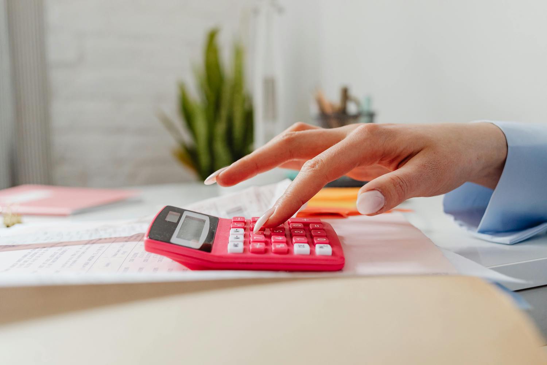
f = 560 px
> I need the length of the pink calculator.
13.1 centimetres
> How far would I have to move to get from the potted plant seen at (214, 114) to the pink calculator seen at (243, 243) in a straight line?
79.7 centimetres
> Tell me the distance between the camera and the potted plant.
114.2 centimetres
